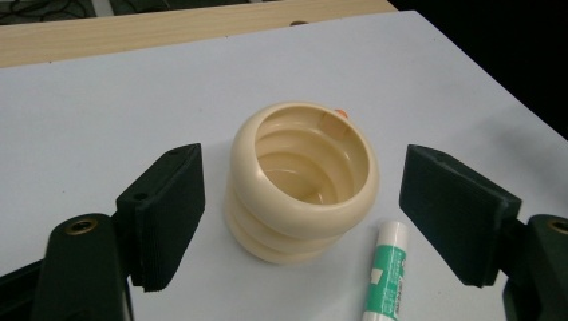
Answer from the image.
Prompt: Point to the cup, then give the depth in millimetres. Not visible? Then just say null.
Response: (303,181), 271 mm

Prompt: The spot at (259,252) and the spot at (177,83): how much farther off is the second one, in millimetres?
Response: 95

Prompt: Find the distance between the spot at (245,19) and the camera. In millimetres, please.
Response: 430

